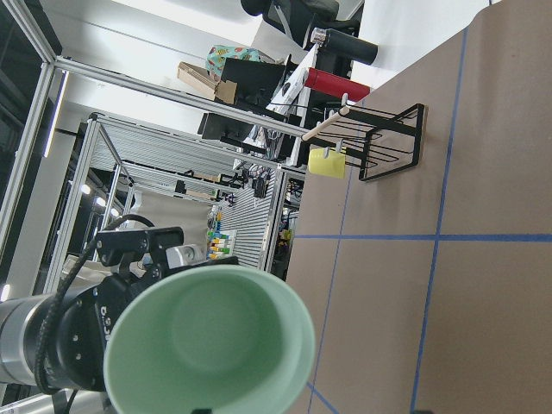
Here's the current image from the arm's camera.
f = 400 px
How much further from the camera does pixel <342, 90> appear to be than pixel <492, 243> in cm? 76.3 centimetres
So how far away from us is pixel <498, 76> in this picture in cm? 63.1 centimetres
i need the depth for pixel <417, 265>
Use cm. 72.7 centimetres
is pixel <498, 162> closer than 100 centimetres to the camera
Yes or no? yes
pixel <418, 167> further from lens than pixel <537, 173>
Yes or no? yes
What's the spatial distance between pixel <498, 162> and pixel <537, 173> in cm? 7.6 centimetres
Can you measure pixel <492, 243> to pixel <342, 90> in cm? 88.6 centimetres
Now find how far pixel <418, 167> is from pixel <417, 265>. Use cm. 19.6 centimetres
